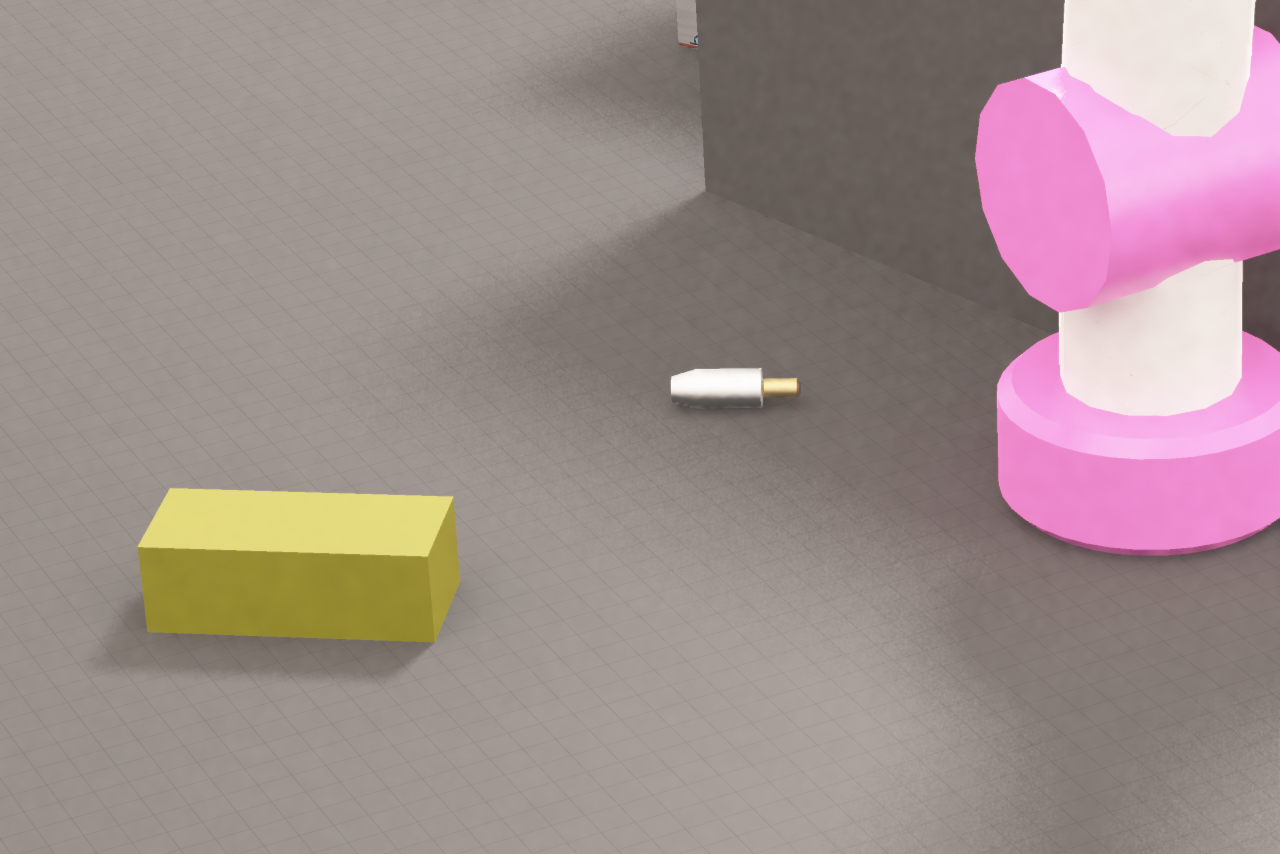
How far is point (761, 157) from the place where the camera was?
1.400 meters

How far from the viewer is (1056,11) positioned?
1272 millimetres

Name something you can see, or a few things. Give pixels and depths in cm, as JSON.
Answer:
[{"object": "plug", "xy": [729, 388], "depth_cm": 128.1}]

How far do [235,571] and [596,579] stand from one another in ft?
0.321

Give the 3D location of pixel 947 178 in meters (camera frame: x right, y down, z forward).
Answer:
(0.091, -0.074, 1.333)

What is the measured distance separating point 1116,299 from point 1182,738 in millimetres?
131

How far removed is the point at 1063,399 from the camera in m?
1.204

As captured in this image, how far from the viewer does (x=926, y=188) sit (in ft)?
4.405

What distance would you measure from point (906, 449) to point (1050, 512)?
71mm

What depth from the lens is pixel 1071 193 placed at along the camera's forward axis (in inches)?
45.59

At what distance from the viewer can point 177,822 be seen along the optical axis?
1.101 meters

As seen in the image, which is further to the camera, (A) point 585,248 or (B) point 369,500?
(A) point 585,248

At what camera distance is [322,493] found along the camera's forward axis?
119.8 cm

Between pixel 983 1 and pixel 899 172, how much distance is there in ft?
0.246

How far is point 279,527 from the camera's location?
3.879 ft

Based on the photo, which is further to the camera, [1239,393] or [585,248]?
[585,248]

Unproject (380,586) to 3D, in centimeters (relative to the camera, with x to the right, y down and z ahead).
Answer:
(-6.8, 4.2, 117.0)

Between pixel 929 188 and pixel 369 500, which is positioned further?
pixel 929 188
